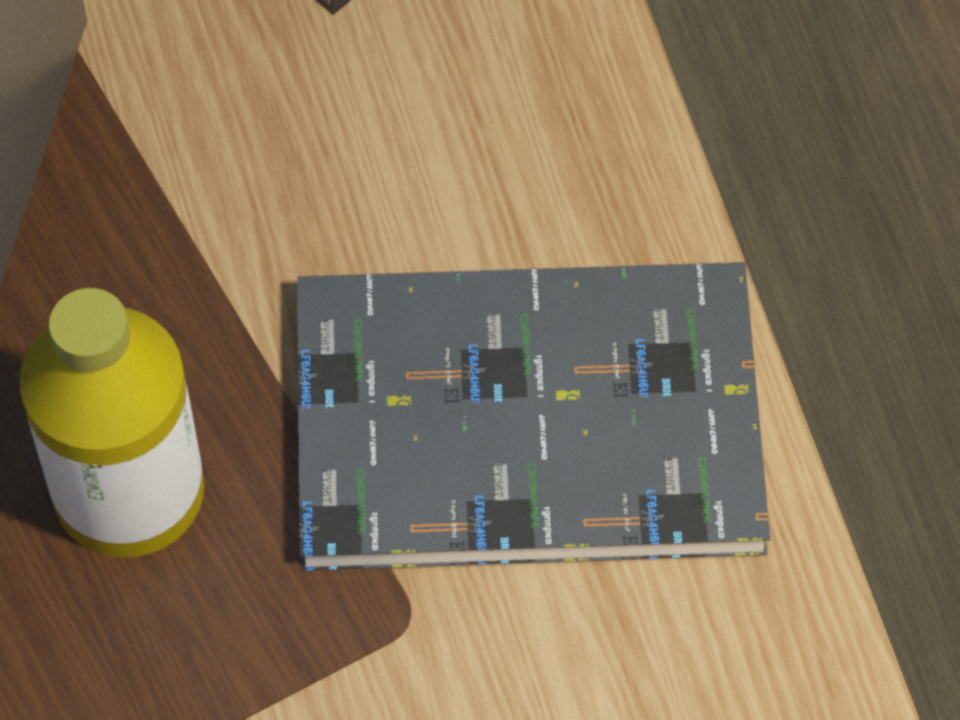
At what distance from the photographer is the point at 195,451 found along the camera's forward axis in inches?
49.23

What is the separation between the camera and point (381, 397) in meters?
1.291

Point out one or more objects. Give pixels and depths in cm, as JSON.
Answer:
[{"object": "bottle", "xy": [112, 426], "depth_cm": 117.6}]

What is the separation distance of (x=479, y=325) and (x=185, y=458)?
0.504 ft

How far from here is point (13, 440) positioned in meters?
1.299

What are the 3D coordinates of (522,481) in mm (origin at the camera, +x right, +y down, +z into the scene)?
(18, 52, 1272)

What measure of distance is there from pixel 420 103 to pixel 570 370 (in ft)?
0.542

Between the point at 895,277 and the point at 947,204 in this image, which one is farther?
the point at 895,277

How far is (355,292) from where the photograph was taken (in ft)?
4.315

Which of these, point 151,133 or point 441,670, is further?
point 151,133

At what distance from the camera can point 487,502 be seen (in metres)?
1.267

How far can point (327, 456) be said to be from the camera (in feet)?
4.191

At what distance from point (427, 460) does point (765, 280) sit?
1.922 ft

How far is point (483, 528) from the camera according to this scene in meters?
1.261

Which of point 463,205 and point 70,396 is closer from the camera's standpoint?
point 70,396

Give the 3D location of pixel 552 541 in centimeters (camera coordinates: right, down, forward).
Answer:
(3.1, 7.7, 125.9)

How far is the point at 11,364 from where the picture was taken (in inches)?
51.82

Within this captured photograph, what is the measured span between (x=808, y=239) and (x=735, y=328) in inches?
15.62
